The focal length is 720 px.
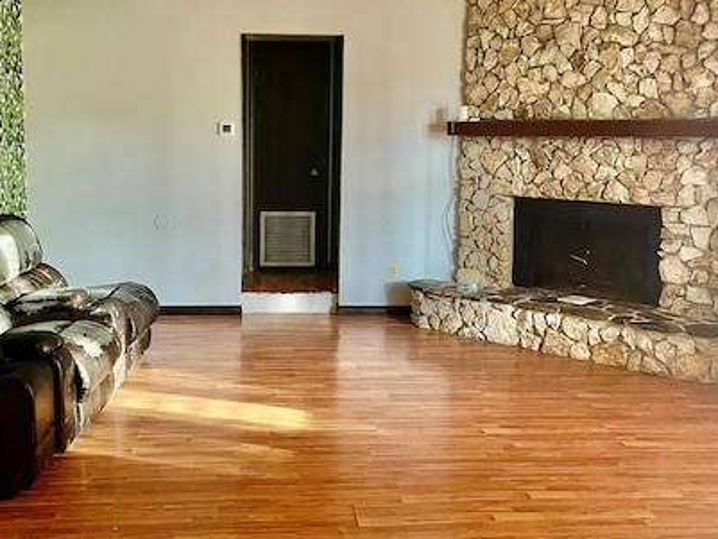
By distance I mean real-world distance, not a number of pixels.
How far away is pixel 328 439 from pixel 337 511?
692mm

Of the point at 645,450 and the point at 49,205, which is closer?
the point at 645,450

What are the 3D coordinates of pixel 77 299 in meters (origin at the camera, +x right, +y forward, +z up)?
(-1.67, 4.20, -0.18)

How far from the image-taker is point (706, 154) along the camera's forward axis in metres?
5.01

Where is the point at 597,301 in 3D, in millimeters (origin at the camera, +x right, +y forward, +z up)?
(1774, 5484, -231)

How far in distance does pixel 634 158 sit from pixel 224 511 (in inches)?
154

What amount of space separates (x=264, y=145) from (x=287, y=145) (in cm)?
24

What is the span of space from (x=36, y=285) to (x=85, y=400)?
4.41 feet

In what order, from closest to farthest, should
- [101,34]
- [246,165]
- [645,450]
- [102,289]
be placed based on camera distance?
[645,450], [102,289], [101,34], [246,165]

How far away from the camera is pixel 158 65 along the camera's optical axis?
5.62 meters

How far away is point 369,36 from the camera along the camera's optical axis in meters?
5.81

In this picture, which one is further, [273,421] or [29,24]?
[29,24]

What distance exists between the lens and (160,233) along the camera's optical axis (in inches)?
230

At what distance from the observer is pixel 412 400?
4.22m

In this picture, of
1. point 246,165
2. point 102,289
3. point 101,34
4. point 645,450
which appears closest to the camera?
point 645,450

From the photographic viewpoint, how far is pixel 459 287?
19.2ft

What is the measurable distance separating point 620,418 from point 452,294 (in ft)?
6.09

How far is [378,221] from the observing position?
6.06 metres

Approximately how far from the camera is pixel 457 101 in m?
5.95

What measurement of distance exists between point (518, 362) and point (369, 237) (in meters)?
1.72

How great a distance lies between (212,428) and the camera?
12.3 ft

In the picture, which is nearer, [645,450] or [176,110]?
[645,450]

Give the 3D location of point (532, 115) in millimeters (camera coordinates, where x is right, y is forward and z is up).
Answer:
(1374, 5681, 1227)
